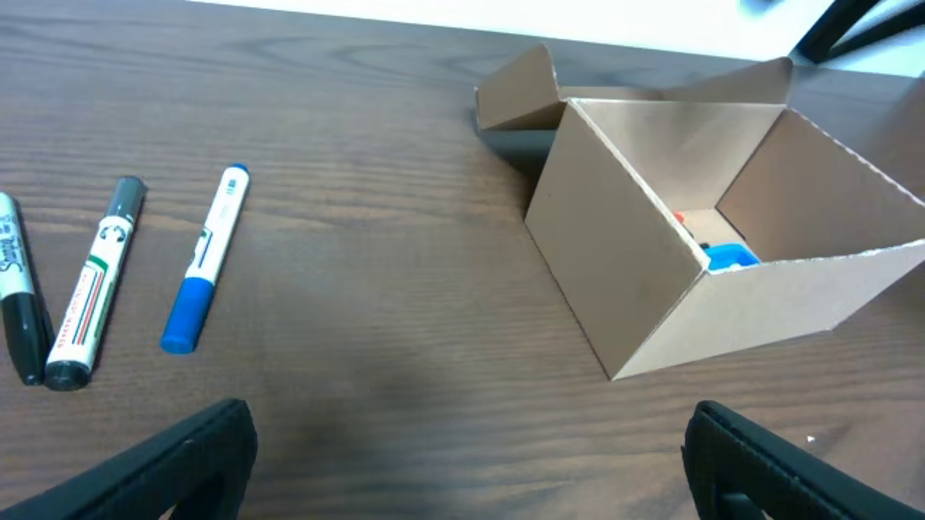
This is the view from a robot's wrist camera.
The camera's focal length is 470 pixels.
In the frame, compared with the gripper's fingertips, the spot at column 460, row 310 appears higher.
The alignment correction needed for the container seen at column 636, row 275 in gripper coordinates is 9 centimetres right and 4 centimetres down.
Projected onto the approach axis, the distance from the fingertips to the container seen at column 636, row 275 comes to 14 centimetres.
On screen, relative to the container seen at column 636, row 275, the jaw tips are lower.
